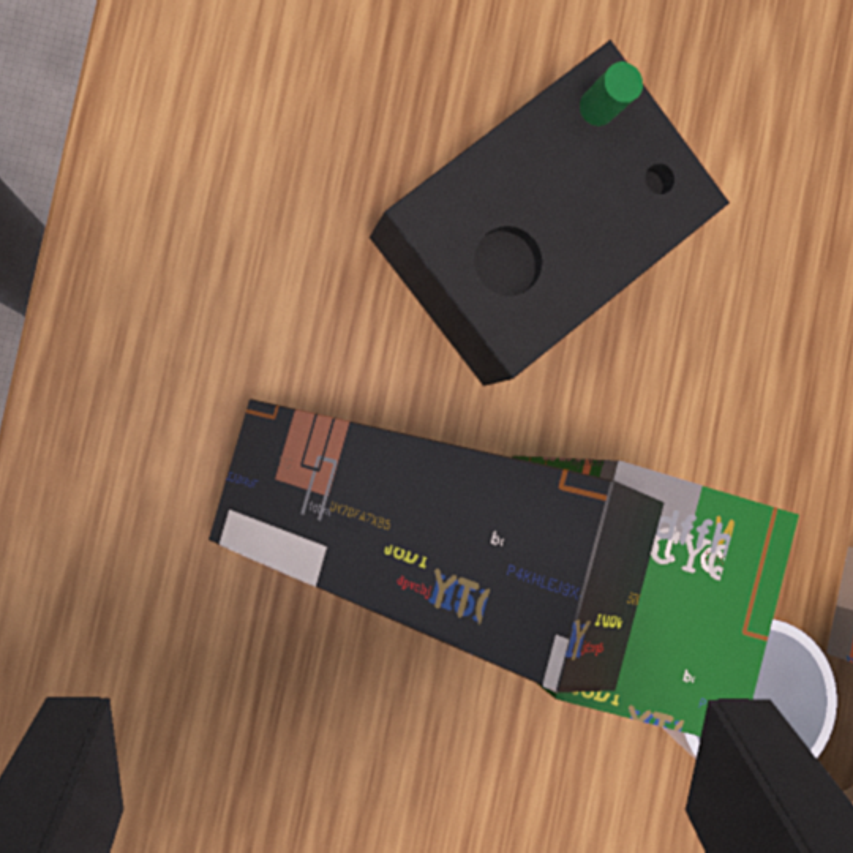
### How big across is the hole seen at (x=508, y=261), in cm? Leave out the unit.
2

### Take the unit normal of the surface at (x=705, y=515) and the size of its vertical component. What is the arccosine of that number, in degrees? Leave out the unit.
0

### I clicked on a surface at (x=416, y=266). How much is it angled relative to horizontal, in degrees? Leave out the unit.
89

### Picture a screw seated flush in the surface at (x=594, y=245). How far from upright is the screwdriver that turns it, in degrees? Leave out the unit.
0

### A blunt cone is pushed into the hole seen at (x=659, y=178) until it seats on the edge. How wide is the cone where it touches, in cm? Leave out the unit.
1

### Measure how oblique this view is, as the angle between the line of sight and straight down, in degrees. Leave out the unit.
13

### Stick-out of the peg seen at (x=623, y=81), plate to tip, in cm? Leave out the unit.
2

